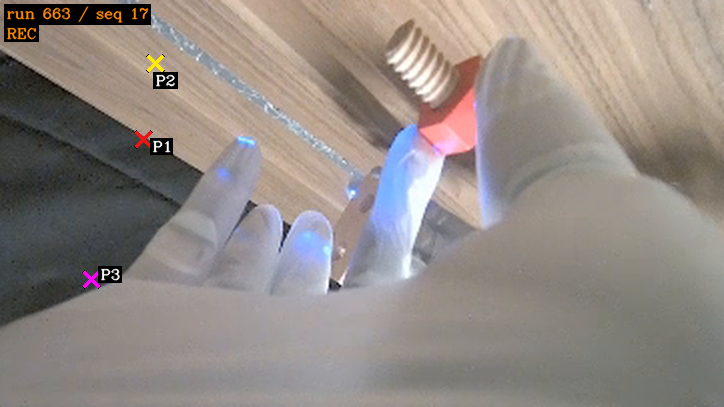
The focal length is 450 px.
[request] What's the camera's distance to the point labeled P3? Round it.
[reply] Roughly 51 cm.
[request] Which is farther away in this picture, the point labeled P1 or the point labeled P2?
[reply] The point labeled P1.
